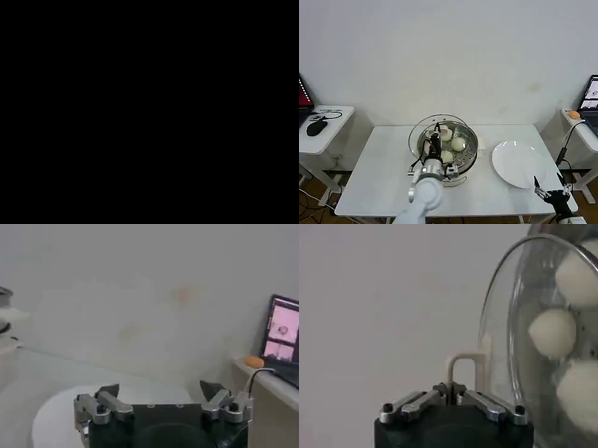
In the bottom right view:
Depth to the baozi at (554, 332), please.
Around 294 mm.
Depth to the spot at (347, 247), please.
Around 513 mm.
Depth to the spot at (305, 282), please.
Around 518 mm.
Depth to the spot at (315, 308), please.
Around 526 mm.
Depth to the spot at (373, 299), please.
Around 529 mm.
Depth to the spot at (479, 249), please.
Around 523 mm.
